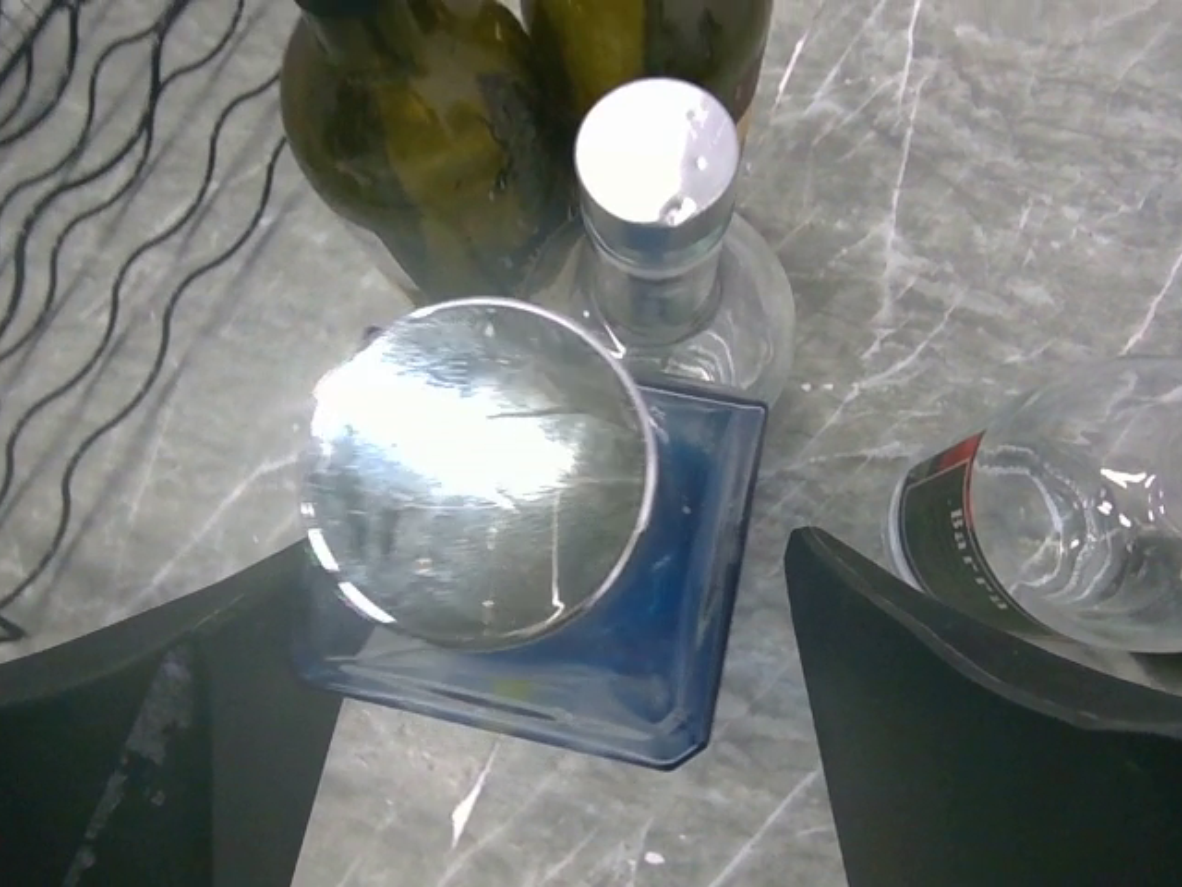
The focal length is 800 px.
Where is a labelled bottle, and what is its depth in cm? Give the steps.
Position in the image: (1114, 525)
Edge pixels: (1130, 359), (1130, 651)
Size in pixels = 651 - 359 = 292 px
True size ≈ 8.9 cm
Distance = focal length * true size / size in pixels = 800 * 8.9 / 292 = 24.4 cm
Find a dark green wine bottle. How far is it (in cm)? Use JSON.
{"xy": [423, 128], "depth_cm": 20.2}
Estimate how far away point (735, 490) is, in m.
0.11
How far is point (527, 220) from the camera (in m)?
0.24
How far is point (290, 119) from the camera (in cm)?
21.4
